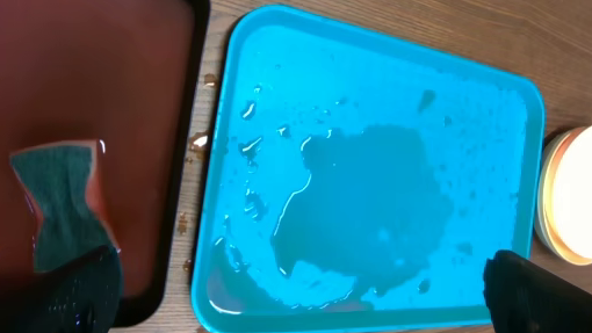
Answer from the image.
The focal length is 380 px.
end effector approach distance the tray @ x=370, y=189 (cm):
26.2
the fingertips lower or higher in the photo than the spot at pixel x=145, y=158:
lower
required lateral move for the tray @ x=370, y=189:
right
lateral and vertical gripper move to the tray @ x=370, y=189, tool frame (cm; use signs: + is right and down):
6.9, 15.7
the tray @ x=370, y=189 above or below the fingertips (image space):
above
